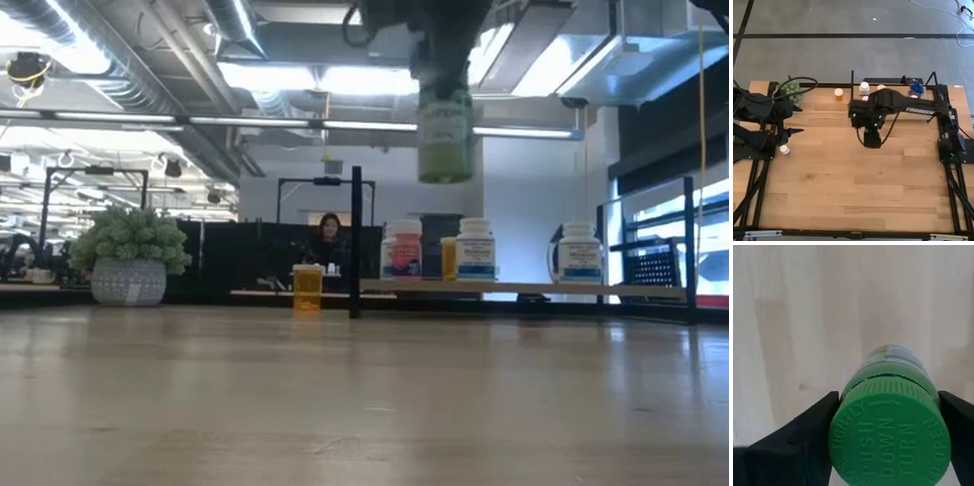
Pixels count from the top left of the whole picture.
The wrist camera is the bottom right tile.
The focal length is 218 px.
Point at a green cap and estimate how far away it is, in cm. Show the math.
Pixel: (888, 432)
Edge pixels: (830, 431), (947, 431)
Span in the image = 947 - 830 = 117 px
Physical span ≈ 4.0 cm
Depth = focal length · physical span / span in the image = 218 · 4.0 / 117 = 7.5 cm
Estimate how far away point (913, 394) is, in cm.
7.4
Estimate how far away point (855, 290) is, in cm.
27.4
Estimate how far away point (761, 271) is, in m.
0.274
